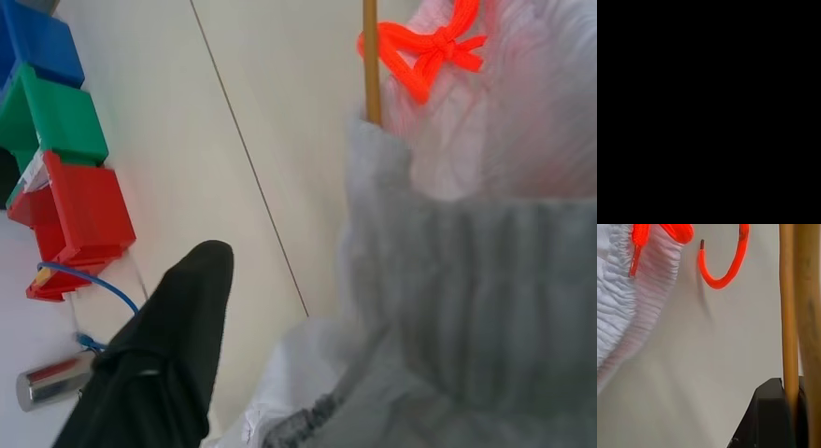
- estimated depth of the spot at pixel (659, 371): 18.2 centimeters
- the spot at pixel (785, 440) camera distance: 6.3 centimeters
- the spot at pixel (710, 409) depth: 19.6 centimeters
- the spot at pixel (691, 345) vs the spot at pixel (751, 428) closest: the spot at pixel (751, 428)
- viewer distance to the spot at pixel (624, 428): 16.3 centimeters
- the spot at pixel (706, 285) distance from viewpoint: 21.9 centimeters
